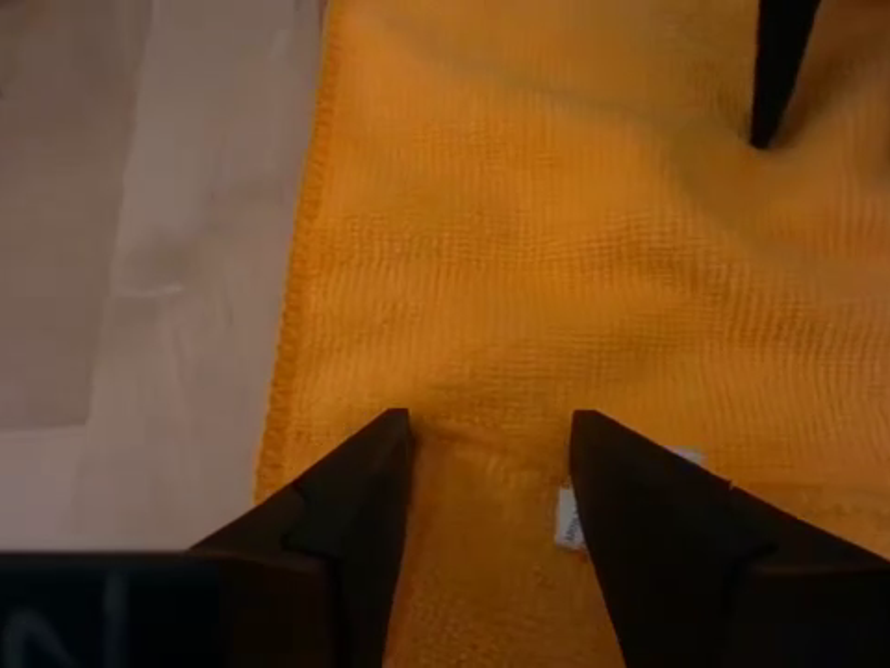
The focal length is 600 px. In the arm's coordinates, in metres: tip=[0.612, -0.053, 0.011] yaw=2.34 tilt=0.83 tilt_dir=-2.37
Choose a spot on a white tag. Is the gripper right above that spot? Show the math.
White tag: at (562, 522)
Going straight down, the gripper lands at: (501, 444)
Gap right in the picture: about 0.010 m
Gap up in the picture: about -0.014 m
Picture right, in the arm's axes = (cos(yaw), sin(yaw)) = (cos(2.34), sin(2.34)) = (-0.696, 0.718)
Picture up, in the arm's axes = (-sin(yaw), cos(yaw)) = (-0.718, -0.696)
Move = gap right * picture right + gap up * picture up = 0.010 * (-0.696, 0.718) + (-0.014) * (-0.718, -0.696) = (0.003, 0.017) m
New position = tip + move = (0.612, -0.053) + (0.003, 0.017) = (0.615, -0.036) m
Length of the move = sqrt(0.003^2 + 0.017^2) = 0.017 m
Lined up (within 0.02 m)? 0.017 < 0.02, so yes
